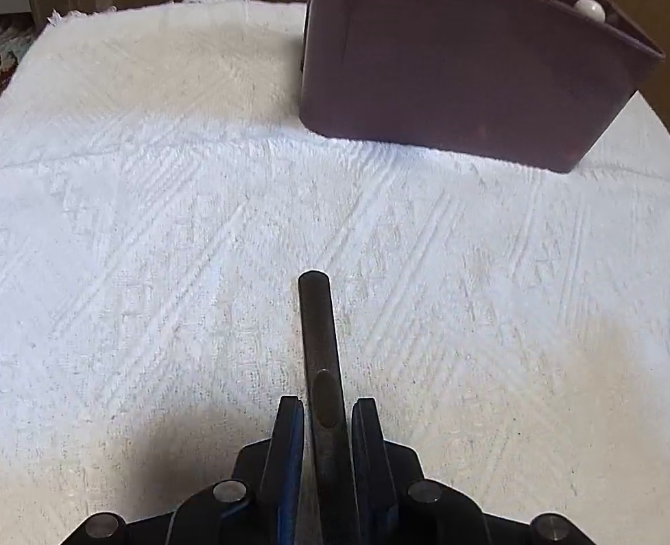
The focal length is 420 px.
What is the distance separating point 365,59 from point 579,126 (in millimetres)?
131

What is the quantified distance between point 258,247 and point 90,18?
0.886ft

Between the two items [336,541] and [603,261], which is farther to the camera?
[603,261]

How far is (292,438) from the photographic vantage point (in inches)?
3.83

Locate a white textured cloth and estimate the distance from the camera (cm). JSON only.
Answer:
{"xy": [195, 219], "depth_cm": 17.6}

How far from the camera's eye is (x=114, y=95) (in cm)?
21.0

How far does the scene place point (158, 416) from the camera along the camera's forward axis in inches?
5.28

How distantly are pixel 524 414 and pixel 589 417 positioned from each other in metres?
0.039

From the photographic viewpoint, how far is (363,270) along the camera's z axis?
0.582 feet

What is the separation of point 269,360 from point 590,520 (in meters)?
0.155

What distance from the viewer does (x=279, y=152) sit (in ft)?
0.666

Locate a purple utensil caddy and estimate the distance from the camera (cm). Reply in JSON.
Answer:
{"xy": [463, 68], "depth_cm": 17.6}

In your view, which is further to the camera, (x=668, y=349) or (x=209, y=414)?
(x=668, y=349)

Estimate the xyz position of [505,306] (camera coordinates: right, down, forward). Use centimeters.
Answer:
(7.7, 1.5, 18.1)

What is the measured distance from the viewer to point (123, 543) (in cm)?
5.8

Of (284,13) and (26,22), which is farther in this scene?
(26,22)

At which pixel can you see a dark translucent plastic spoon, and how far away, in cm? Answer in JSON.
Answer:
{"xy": [326, 370], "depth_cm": 14.7}

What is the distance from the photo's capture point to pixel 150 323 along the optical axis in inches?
5.92

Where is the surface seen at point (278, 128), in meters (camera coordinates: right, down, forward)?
(-0.029, -0.076, 0.211)

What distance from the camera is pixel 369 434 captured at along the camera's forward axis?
9.6 cm
